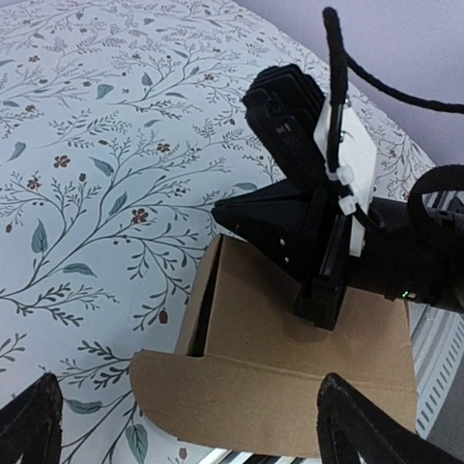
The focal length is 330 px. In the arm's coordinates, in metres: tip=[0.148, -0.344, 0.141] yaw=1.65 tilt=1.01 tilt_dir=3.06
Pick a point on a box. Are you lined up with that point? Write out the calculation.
Box: at (236, 387)
Where the gripper would land if it went straight down: (153, 402)
Offset right in the image ≈ 0.045 m
Offset up in the image ≈ 0.008 m
Image right, in the arm's axes = (cos(yaw), sin(yaw)) = (cos(1.65), sin(1.65)) = (-0.079, 0.997)
Image up, in the arm's axes = (-sin(yaw), cos(yaw)) = (-0.997, -0.079)
Move = offset right × image right + offset up × image up = 0.045 × (-0.079, 0.997) + 0.008 × (-0.997, -0.079) = (-0.012, 0.044) m
Goal = tip + move = (0.148, -0.344) + (-0.012, 0.044) = (0.136, -0.300) m
Length of the move = √((-0.012)² + 0.044²) = 0.046 m
Lined up (within 0.02 m)? 0.046 ≥ 0.02, so no
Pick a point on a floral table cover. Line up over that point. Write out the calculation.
Floral table cover: at (67, 137)
Where the gripper would land if it went straight down: (153, 402)
Offset right in the image ≈ -0.094 m
Offset up in the image ≈ 0.238 m
Image right, in the arm's axes = (cos(yaw), sin(yaw)) = (cos(1.65), sin(1.65)) = (-0.079, 0.997)
Image up, in the arm's axes = (-sin(yaw), cos(yaw)) = (-0.997, -0.079)
Move = offset right × image right + offset up × image up = -0.094 × (-0.079, 0.997) + 0.238 × (-0.997, -0.079) = (-0.230, -0.113) m
Goal = tip + move = (0.148, -0.344) + (-0.230, -0.113) = (-0.082, -0.457) m
Length of the move = √((-0.230)² + (-0.113)²) = 0.256 m
Lined up before moving (within 0.02 m)? 0.256 ≥ 0.02, so no
